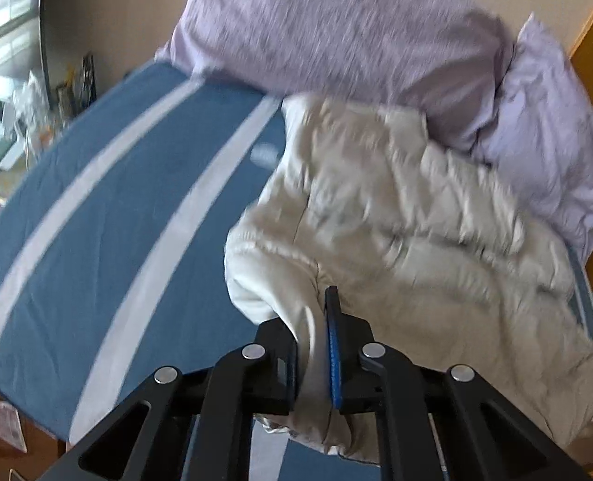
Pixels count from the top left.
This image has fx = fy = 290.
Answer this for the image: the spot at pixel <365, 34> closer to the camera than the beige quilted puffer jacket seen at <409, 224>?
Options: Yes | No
No
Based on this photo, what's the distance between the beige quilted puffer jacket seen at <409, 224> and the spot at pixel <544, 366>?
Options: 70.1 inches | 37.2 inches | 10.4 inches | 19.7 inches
10.4 inches
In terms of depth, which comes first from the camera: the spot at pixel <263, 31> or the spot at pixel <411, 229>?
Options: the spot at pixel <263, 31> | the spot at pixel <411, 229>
the spot at pixel <411, 229>
